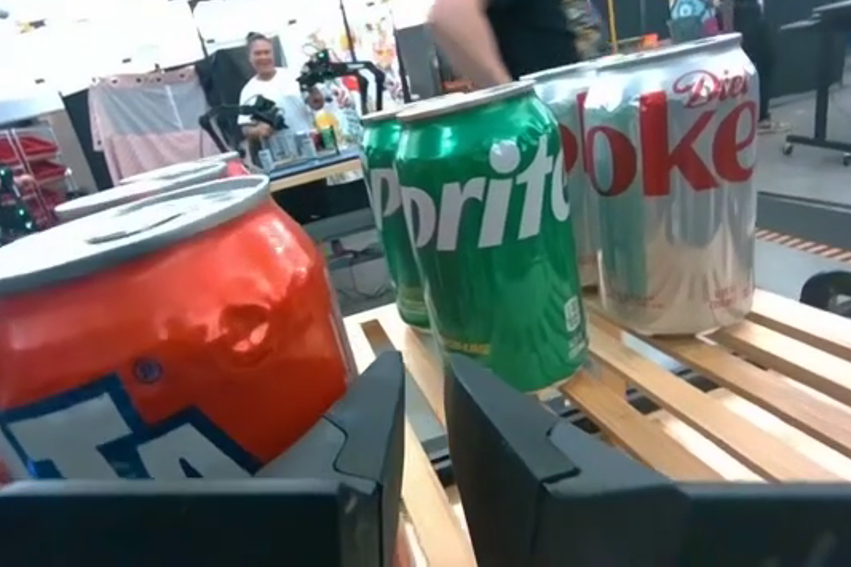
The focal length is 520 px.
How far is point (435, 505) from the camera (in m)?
0.176
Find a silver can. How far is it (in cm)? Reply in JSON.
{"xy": [561, 82], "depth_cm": 26.0}
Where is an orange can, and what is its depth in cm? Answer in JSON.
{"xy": [157, 364], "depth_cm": 8.1}
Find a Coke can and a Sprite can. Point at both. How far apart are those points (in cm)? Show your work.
Coke can: pixel (671, 104), depth ~ 19.3 cm
Sprite can: pixel (479, 157), depth ~ 17.7 cm
Gap in the image plane ~ 7.9 cm
Depth gap = 19.3 - 17.7 = 1.6 cm
Total distance = sqrt(gap in the image plane**2 + depth gap**2) = sqrt(7.9**2 + 1.6**2) = 8.1 cm
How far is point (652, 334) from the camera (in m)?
0.239
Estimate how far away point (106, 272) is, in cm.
8.1
